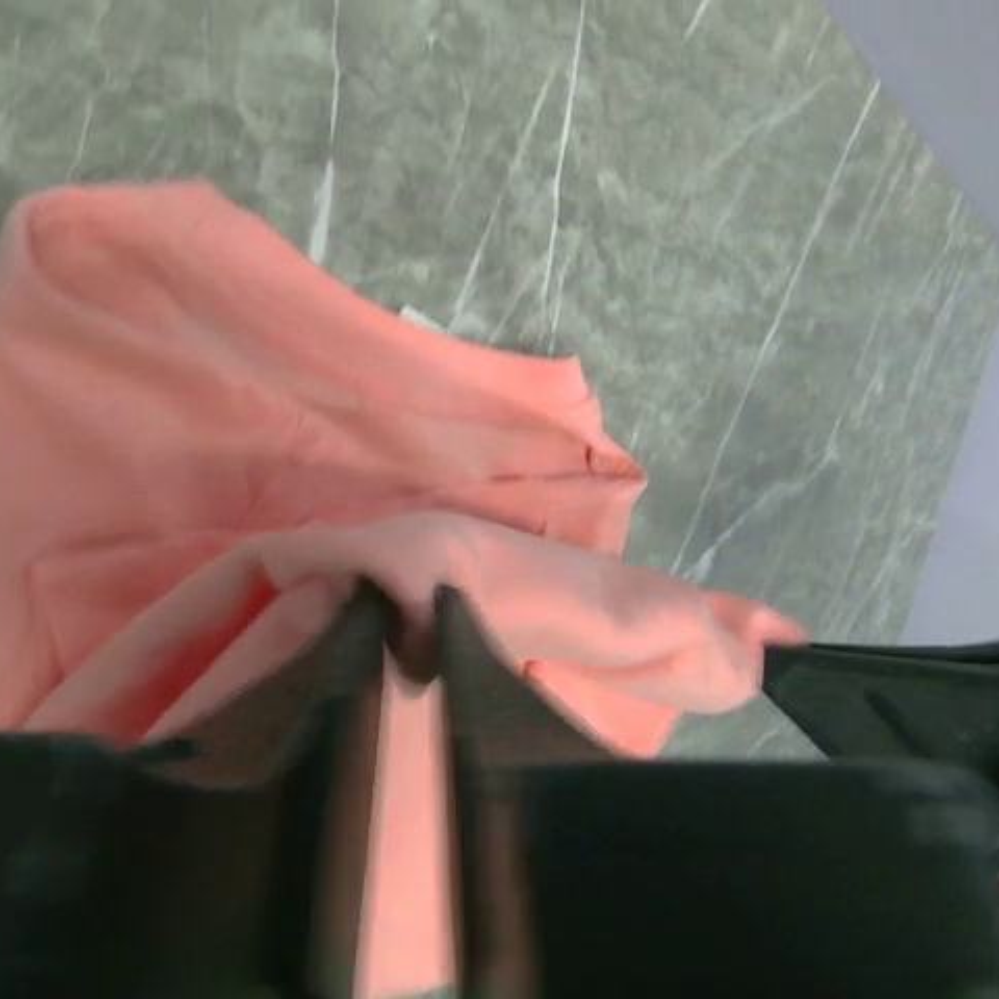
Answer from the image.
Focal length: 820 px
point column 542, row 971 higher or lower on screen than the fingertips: lower
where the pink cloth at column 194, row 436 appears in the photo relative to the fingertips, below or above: above
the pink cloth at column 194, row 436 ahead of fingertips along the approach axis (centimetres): 6.7
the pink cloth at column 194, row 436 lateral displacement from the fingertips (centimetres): 6.0 to the left
